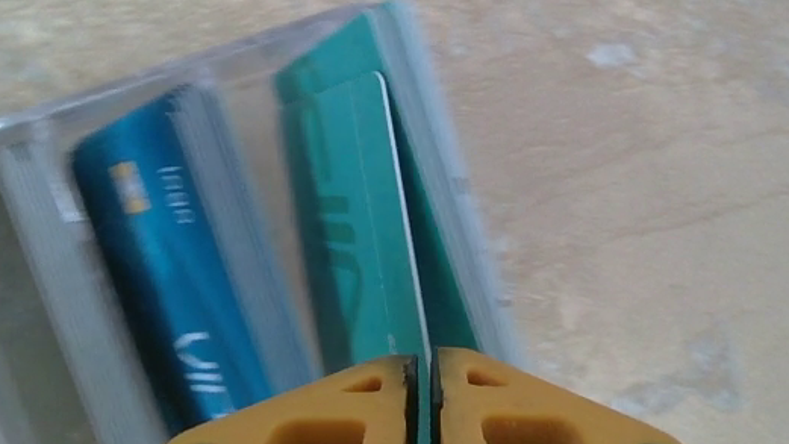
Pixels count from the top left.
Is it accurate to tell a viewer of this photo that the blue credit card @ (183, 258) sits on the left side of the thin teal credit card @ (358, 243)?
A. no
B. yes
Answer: B.
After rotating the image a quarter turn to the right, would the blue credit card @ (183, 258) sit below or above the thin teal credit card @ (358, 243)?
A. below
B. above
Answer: B.
